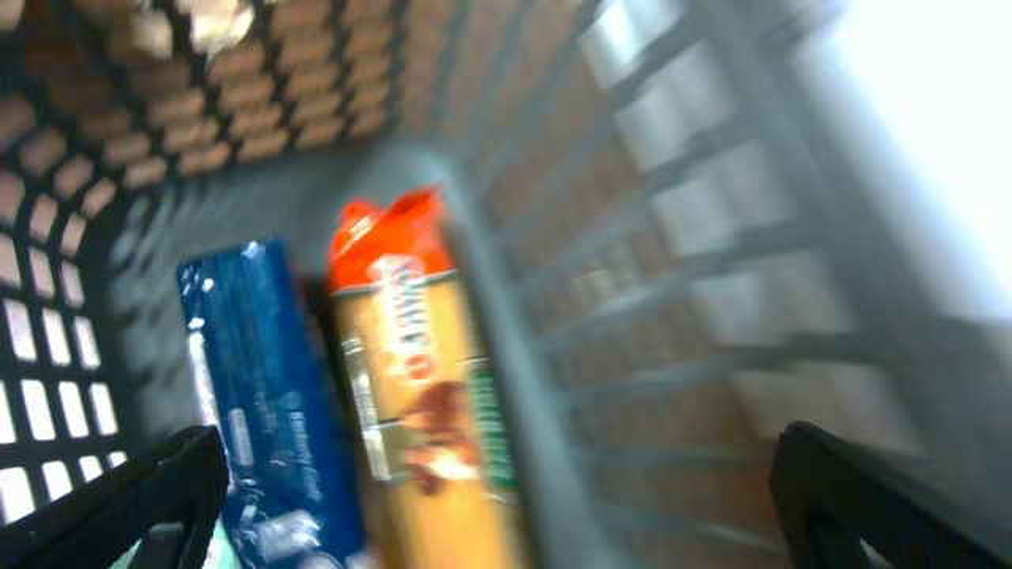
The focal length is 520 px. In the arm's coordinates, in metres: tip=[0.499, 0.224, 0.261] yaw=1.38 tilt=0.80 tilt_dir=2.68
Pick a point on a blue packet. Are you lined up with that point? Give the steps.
Blue packet: pixel (290, 512)
Spot straight below the gripper: (405, 462)
Gap right in the picture ≈ -0.049 m
Gap up in the picture ≈ -0.020 m
Picture right, in the arm's axes = (cos(yaw), sin(yaw)) = (cos(1.38), sin(1.38)) = (0.190, 0.982)
Picture up, in the arm's axes = (-sin(yaw), cos(yaw)) = (-0.982, 0.190)
Move = gap right × picture right + gap up × picture up = -0.049 × (0.190, 0.982) + (-0.020) × (-0.982, 0.190) = (0.010, -0.052) m
Goal = tip + move = (0.499, 0.224) + (0.010, -0.052) = (0.509, 0.172) m
Distance to move = √(0.010² + (-0.052)²) = 0.053 m
Lined up (within 0.02 m)? 0.053 ≥ 0.02, so no
